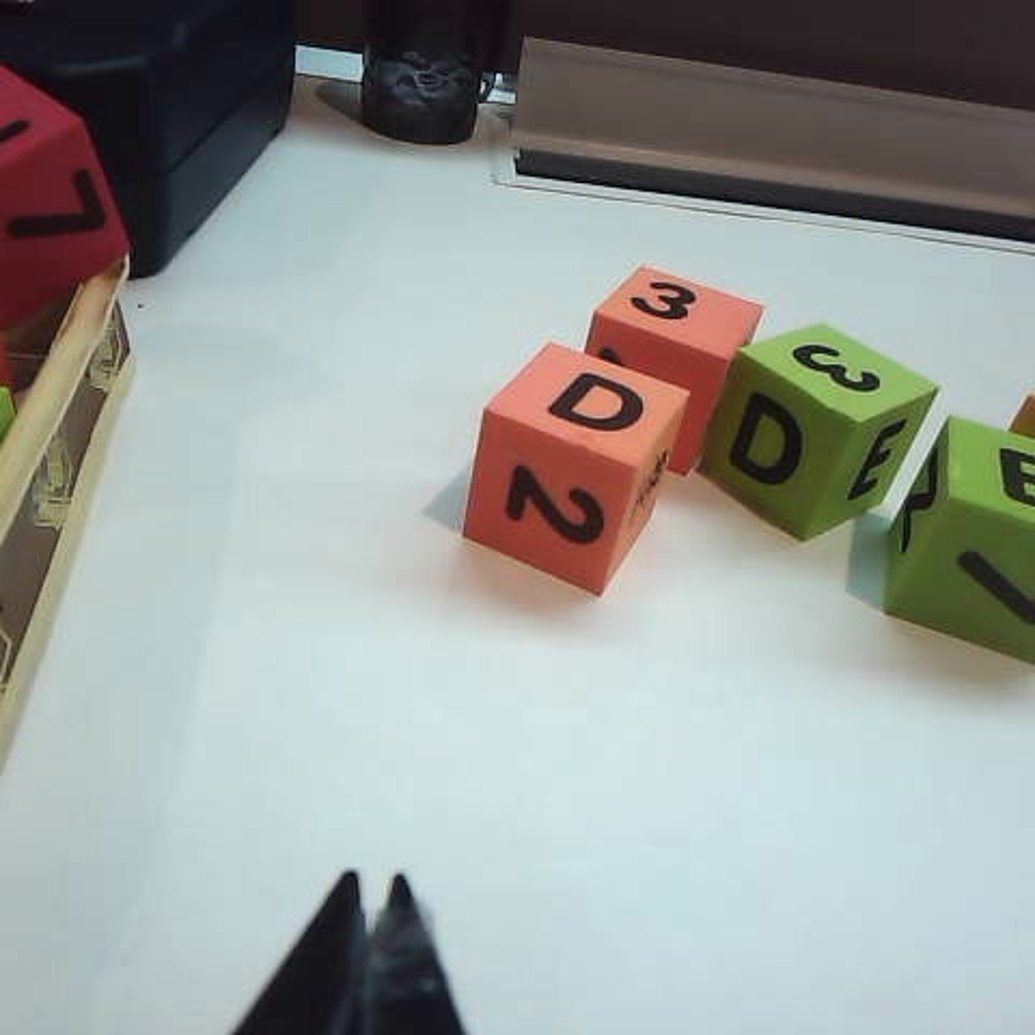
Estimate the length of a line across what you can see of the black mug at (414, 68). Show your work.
Actual size ≈ 7.5 cm
Edges: (365, 65), (485, 73)
Apparent size = √((485 − 365)² + (73 − 65)²) = 120 px
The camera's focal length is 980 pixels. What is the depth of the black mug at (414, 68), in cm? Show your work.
Distance = focal length × actual size ÷ apparent size = 980 × 7.5 ÷ 120 = 61.2 cm
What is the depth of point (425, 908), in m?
0.219
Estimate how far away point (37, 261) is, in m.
0.307
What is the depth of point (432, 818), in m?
0.237
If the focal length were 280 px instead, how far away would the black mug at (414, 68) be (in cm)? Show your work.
Distance = focal length × actual size ÷ apparent size = 280 × 7.5 ÷ 120 = 17.5 cm
